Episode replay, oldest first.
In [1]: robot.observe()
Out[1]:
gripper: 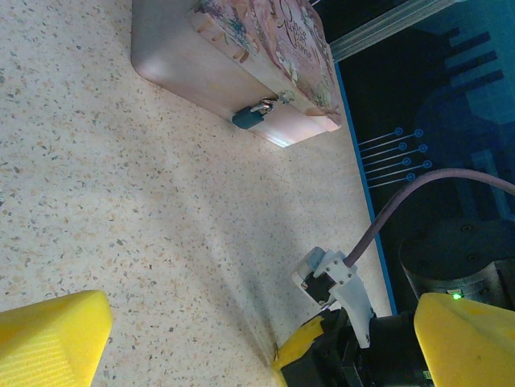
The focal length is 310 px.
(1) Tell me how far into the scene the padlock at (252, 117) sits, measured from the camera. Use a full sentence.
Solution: In this image, the depth of the padlock at (252, 117) is roughly 0.326 m.
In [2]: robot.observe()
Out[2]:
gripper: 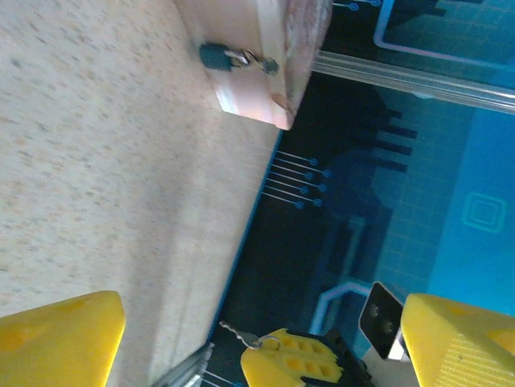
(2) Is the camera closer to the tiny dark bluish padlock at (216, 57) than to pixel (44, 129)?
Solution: No
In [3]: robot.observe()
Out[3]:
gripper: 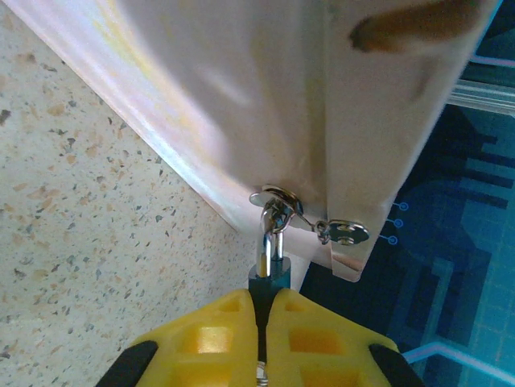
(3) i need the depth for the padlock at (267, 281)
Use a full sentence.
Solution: Along the camera's viewing axis, the padlock at (267, 281) is 0.088 m out.
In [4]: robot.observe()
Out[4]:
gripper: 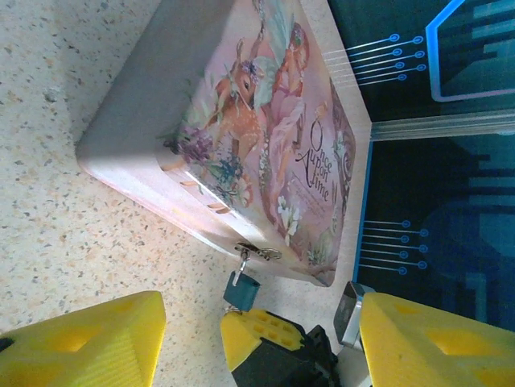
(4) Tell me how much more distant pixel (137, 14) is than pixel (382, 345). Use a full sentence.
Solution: Measured from the camera, pixel (137, 14) sits behind pixel (382, 345) by 0.140 m.
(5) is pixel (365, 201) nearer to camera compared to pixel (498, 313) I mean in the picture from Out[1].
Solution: No
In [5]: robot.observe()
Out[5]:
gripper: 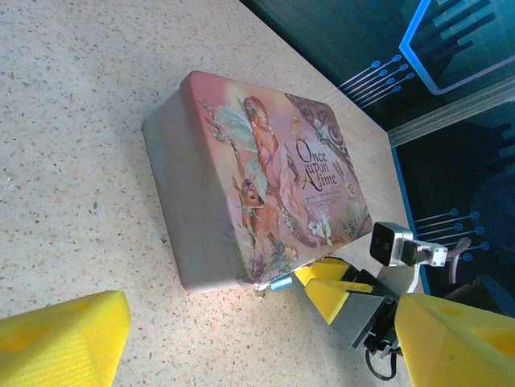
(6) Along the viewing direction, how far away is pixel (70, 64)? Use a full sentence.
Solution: The distance between the lens and pixel (70, 64) is 0.270 m.
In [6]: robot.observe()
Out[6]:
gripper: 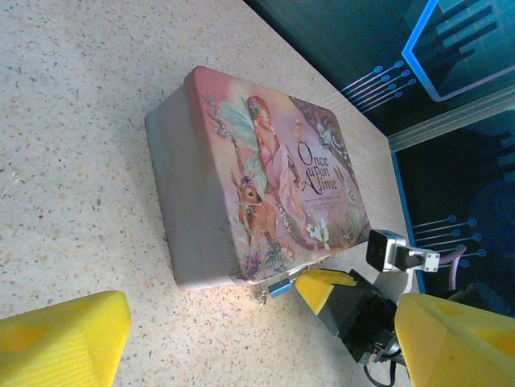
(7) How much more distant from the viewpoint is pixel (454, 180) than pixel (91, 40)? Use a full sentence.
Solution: The depth gap between pixel (91, 40) and the farther pixel (454, 180) is 0.499 m.
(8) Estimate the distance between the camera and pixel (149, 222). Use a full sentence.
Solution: From the viewpoint of this photo, pixel (149, 222) is 0.275 m away.
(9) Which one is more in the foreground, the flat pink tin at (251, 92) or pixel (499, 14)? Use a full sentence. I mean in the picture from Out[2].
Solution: Between the flat pink tin at (251, 92) and pixel (499, 14), the one that comes first in depth is the flat pink tin at (251, 92).
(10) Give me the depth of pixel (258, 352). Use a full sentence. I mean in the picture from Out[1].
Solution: From the lens, pixel (258, 352) is about 0.296 m away.
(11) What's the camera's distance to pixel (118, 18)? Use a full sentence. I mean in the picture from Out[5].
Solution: Pixel (118, 18) lies at roughly 0.324 m from the camera.
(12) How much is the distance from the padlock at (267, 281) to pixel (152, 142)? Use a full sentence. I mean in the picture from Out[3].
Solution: Pixel (152, 142) lies at a distance from the padlock at (267, 281) of about 0.064 m.
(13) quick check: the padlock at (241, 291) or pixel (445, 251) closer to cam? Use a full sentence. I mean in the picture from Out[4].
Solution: Of the padlock at (241, 291) and pixel (445, 251), the camera is closer to the padlock at (241, 291).
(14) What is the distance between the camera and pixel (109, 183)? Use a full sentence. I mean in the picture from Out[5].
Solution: The camera's distance to pixel (109, 183) comes out to 0.263 m.
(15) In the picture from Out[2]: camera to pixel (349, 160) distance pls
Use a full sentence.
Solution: Pixel (349, 160) appears at a camera distance of 0.748 m.
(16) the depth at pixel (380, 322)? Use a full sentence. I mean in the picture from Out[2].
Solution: Pixel (380, 322) lies at roughly 0.221 m from the camera.
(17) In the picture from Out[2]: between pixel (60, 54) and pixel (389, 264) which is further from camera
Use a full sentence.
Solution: Between pixel (60, 54) and pixel (389, 264), the object deeper in the scene is pixel (389, 264).
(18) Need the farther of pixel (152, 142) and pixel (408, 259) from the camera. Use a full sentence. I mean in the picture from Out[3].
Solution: In terms of distance to the camera, between pixel (152, 142) and pixel (408, 259) the larger belongs to pixel (408, 259).
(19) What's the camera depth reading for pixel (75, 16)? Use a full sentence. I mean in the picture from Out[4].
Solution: The range from the camera to pixel (75, 16) is 0.181 m.
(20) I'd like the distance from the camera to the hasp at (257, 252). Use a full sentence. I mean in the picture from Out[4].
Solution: Relative to the camera, the hasp at (257, 252) sits at a depth of 0.237 m.
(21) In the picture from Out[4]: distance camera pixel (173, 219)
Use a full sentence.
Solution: The image puts pixel (173, 219) at a depth of 0.229 m.
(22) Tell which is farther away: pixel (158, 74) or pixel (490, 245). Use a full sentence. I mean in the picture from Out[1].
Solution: Between pixel (158, 74) and pixel (490, 245), the object deeper in the scene is pixel (158, 74).
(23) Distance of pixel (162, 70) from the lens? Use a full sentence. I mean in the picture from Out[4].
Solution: The image puts pixel (162, 70) at a depth of 0.172 m.
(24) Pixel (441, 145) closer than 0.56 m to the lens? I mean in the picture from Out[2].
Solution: No
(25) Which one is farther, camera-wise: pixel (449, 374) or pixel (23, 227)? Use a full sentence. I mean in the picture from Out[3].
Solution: Between pixel (449, 374) and pixel (23, 227), the greater distance from the camera belongs to pixel (449, 374).
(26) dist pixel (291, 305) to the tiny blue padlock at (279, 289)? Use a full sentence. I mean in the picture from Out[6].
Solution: The real-world distance between pixel (291, 305) and the tiny blue padlock at (279, 289) is approximately 0.050 m.
